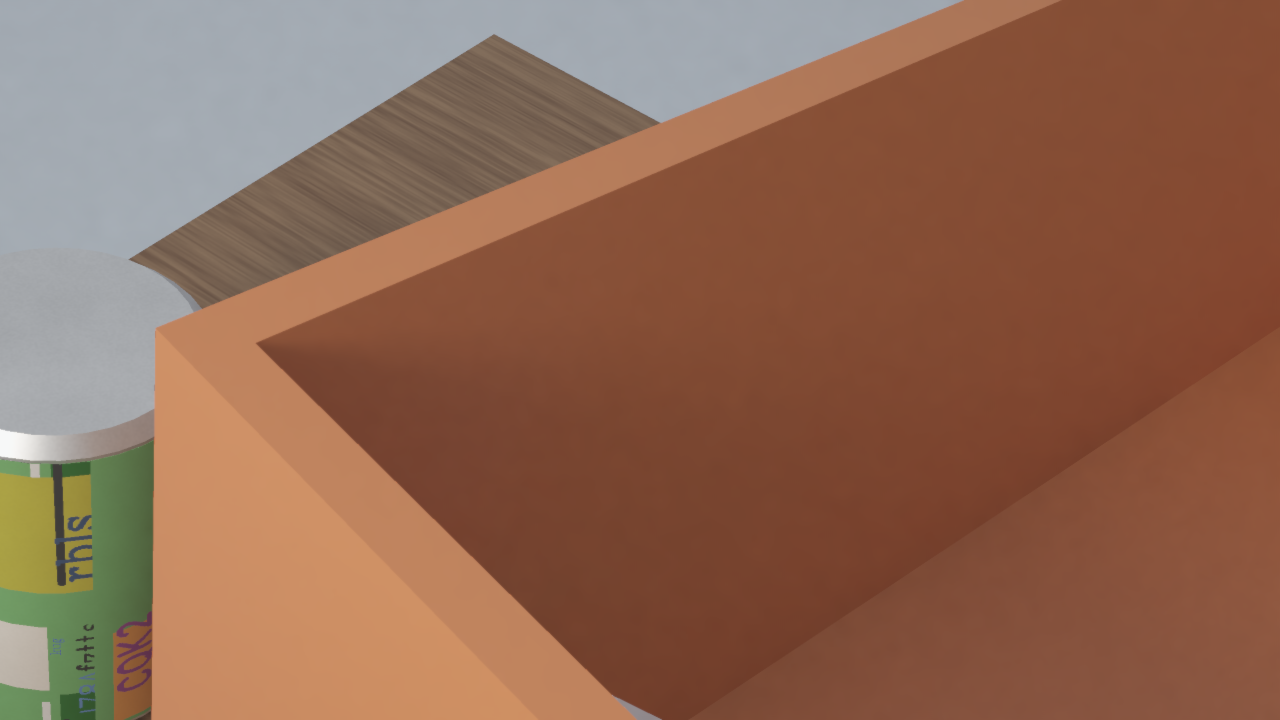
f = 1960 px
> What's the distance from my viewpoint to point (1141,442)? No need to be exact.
67 centimetres.
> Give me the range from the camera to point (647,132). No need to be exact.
37 centimetres.
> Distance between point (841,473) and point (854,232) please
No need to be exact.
10 centimetres.
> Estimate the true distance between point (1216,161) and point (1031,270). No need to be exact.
9 centimetres.
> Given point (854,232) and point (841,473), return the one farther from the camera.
Point (841,473).
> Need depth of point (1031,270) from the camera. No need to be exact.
52 centimetres.
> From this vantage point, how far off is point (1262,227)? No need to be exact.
64 centimetres.
